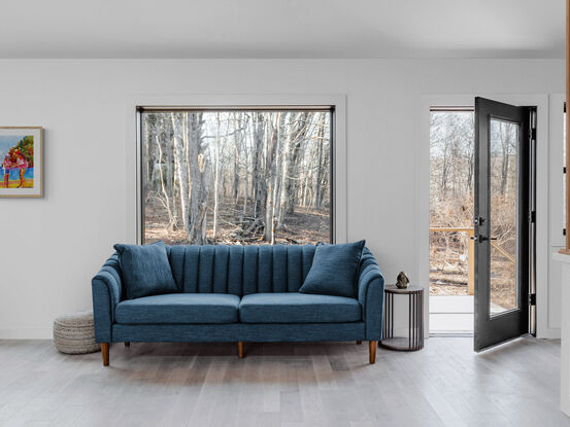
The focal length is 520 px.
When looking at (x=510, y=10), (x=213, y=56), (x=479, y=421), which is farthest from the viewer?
(x=213, y=56)

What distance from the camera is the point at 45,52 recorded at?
4.36m

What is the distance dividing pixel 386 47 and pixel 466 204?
335cm

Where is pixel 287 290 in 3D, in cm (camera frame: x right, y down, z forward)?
(2, 65, 432)

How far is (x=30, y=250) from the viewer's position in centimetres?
453

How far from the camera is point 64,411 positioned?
9.34 ft

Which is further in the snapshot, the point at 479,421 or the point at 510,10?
the point at 510,10

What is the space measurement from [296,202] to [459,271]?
11.3 feet

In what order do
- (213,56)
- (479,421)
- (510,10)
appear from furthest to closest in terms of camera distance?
(213,56) > (510,10) > (479,421)

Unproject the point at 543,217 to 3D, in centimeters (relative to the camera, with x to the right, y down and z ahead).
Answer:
(226, 4, 458)

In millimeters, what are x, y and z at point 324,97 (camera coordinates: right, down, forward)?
(349, -1041, 4624)

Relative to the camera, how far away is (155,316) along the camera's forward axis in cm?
367

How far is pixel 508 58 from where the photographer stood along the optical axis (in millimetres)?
4635

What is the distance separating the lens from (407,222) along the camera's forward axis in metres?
4.64

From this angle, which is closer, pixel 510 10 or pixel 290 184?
pixel 510 10

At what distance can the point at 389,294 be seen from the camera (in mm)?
4588

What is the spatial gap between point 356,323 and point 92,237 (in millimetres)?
2449

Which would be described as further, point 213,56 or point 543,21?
point 213,56

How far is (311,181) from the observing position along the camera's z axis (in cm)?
482

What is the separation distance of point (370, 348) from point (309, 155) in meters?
1.88

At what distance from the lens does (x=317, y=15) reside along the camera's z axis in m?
3.68

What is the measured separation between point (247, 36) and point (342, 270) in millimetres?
1984

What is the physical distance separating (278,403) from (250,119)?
2689mm
